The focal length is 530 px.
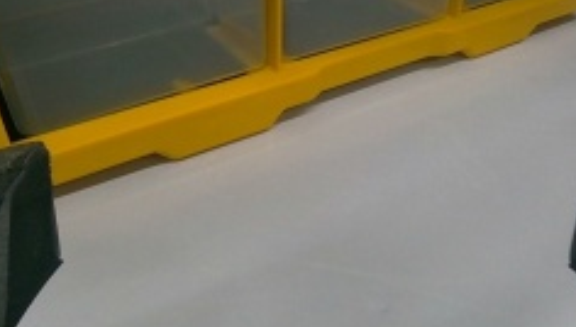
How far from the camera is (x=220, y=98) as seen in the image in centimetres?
23.4

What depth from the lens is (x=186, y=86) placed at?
235 millimetres

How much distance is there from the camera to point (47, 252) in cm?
8.9

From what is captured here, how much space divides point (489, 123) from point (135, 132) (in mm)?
171

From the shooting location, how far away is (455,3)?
301 mm

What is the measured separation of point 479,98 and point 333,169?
10.4 centimetres

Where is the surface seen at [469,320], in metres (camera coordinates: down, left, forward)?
(0.050, -0.057, 0.173)

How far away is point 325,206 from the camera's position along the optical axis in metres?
0.21

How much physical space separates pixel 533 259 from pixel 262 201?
0.335ft

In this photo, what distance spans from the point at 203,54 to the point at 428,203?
11.4 cm

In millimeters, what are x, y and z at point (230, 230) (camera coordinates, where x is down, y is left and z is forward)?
(25, 22, 203)

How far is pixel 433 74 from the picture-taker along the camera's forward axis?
30.6 centimetres

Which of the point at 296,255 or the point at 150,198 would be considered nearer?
the point at 296,255

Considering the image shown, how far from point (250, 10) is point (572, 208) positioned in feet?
0.51

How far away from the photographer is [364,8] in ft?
0.88

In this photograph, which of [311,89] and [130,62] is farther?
[311,89]

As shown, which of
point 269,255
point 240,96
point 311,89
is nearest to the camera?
point 269,255

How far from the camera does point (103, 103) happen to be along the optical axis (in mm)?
217

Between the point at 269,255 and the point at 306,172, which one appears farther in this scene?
the point at 306,172

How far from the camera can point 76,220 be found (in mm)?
205

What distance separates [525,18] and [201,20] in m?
0.21

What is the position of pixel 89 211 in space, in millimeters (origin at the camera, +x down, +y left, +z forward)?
(19, 80, 210)

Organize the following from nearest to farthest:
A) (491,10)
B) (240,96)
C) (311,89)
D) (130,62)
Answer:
(130,62)
(240,96)
(311,89)
(491,10)
